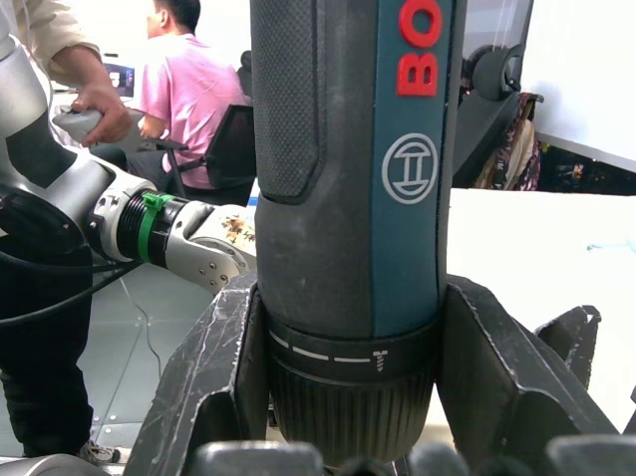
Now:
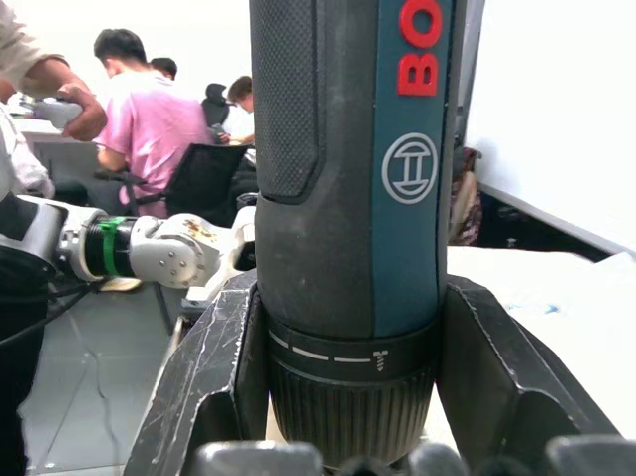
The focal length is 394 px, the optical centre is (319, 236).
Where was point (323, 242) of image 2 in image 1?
moved
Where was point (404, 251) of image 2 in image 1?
on the gripper
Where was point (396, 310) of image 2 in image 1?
on the gripper
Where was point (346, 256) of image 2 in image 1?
moved
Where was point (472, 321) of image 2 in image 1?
on the gripper
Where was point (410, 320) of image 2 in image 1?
on the gripper
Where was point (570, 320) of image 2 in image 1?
out of view
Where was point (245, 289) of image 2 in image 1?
on the gripper
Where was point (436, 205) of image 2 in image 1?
on the gripper
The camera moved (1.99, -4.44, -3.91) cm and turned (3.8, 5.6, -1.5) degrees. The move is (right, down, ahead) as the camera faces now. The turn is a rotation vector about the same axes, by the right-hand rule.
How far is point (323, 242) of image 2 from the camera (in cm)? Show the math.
In image 1: it moved, so can't triangulate
Depth ~ 6.5 cm
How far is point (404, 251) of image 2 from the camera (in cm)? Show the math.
In image 1: it moves with the camera, so can't triangulate
Depth ~ 6.7 cm
